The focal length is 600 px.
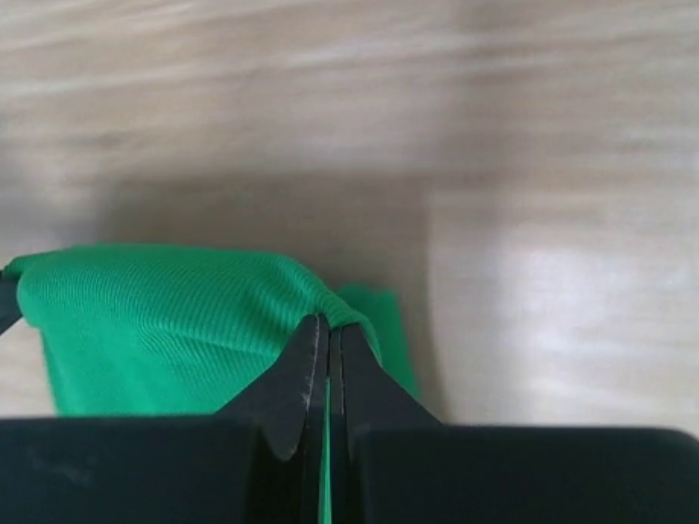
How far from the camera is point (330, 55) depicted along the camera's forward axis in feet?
0.565

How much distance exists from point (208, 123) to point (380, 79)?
0.209ft

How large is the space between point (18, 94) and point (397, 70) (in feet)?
0.510

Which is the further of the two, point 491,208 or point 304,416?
point 491,208

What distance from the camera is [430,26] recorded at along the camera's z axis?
0.518 feet

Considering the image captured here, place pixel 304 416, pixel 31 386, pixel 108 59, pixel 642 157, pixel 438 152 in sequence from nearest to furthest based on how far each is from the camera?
pixel 304 416 → pixel 642 157 → pixel 438 152 → pixel 108 59 → pixel 31 386

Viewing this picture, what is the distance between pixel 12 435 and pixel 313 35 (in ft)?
0.516

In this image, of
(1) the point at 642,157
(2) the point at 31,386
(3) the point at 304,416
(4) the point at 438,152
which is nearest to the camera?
(3) the point at 304,416

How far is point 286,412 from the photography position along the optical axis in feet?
0.271

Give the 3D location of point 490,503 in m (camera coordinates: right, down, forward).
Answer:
(0.008, 0.013, 0.032)

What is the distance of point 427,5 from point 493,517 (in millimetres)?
149

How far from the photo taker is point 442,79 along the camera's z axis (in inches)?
6.41

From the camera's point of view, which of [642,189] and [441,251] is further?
[441,251]

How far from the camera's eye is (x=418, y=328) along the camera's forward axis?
0.202 meters

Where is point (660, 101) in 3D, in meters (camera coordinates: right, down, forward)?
(0.076, -0.039, 0.145)

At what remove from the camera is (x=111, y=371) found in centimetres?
18.9

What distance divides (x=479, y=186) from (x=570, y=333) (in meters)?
0.053

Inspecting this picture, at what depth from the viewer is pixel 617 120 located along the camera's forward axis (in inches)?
5.92

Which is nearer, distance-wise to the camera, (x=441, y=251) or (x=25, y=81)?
(x=441, y=251)

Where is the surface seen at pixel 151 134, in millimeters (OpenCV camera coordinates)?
(-71, -46, 211)

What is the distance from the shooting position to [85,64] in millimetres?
209

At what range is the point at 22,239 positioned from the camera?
0.870 feet

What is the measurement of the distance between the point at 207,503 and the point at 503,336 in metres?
0.167
